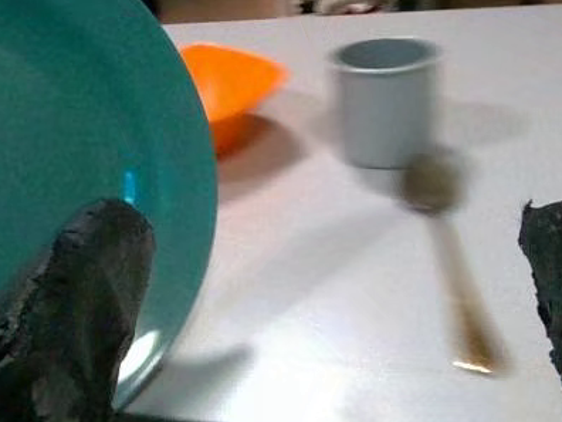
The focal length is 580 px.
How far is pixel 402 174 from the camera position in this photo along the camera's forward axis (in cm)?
41.3

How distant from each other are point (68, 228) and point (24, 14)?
0.162 metres

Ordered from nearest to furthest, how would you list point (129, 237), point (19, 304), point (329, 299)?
point (19, 304) < point (129, 237) < point (329, 299)

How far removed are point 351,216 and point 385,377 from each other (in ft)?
0.435

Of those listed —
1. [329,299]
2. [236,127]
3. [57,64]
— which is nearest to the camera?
[57,64]

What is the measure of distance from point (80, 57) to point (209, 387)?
0.153 m

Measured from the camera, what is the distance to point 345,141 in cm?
42.8

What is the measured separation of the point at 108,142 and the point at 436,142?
0.927ft

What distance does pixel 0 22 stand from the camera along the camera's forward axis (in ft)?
0.695

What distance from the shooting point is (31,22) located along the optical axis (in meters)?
0.216

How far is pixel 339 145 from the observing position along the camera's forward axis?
0.463 m

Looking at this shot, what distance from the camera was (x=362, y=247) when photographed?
0.346m

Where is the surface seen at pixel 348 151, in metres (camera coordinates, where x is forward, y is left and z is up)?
(0.429, -0.051, 0.045)

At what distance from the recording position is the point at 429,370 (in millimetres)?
265

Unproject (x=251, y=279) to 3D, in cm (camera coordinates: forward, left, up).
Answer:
(33.0, 1.6, -3.8)

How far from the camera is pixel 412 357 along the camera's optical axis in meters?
0.271

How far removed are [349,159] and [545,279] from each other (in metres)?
0.342

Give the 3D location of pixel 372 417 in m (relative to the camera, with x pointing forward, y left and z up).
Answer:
(0.248, -0.039, -0.087)

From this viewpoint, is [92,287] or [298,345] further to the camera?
[298,345]

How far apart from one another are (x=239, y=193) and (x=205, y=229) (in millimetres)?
169

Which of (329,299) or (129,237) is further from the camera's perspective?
(329,299)

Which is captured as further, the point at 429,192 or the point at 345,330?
the point at 429,192

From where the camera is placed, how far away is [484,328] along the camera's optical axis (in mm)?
279
